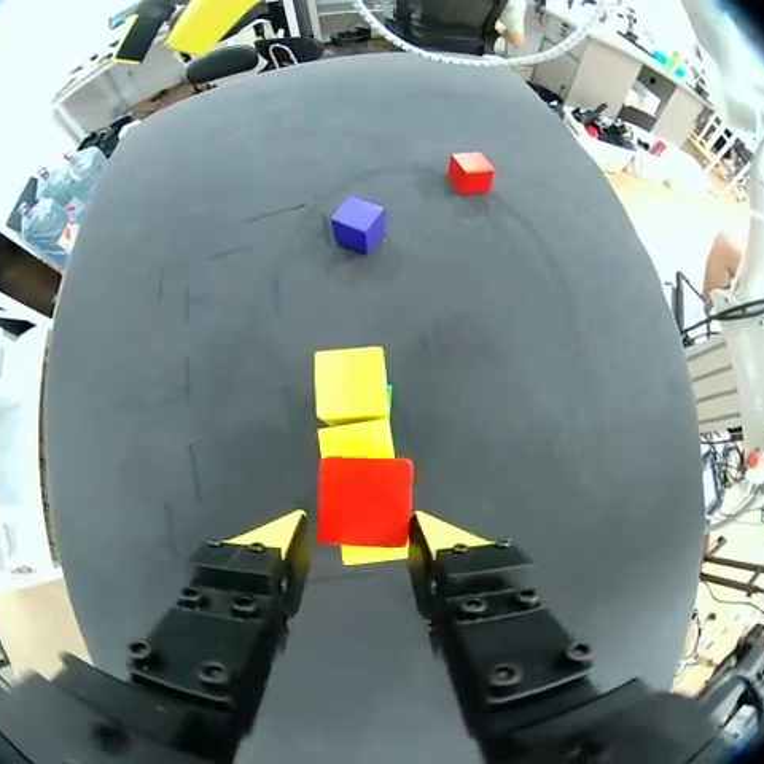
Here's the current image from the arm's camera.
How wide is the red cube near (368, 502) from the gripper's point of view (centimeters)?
~3.1 centimeters
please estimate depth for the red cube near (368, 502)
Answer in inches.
~4.1 inches
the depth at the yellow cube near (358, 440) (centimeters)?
~13.7 centimeters
